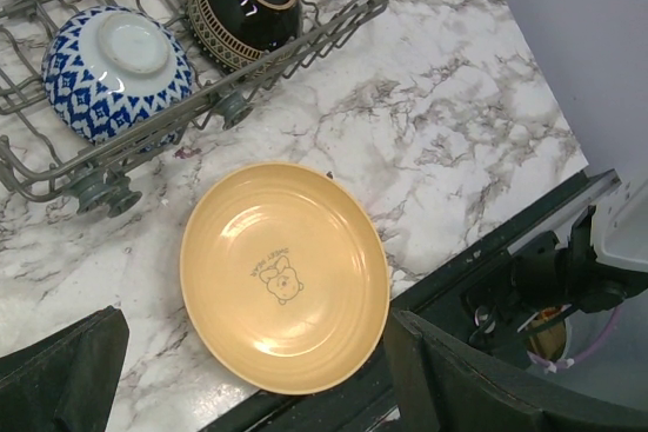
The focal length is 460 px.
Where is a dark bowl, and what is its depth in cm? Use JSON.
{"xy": [244, 17], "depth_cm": 38.6}
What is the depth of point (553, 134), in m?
0.66
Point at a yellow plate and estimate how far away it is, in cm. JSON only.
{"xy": [286, 274], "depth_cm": 41.3}
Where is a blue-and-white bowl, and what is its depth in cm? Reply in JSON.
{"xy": [115, 68], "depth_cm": 32.2}
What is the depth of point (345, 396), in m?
0.42
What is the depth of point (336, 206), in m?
0.44
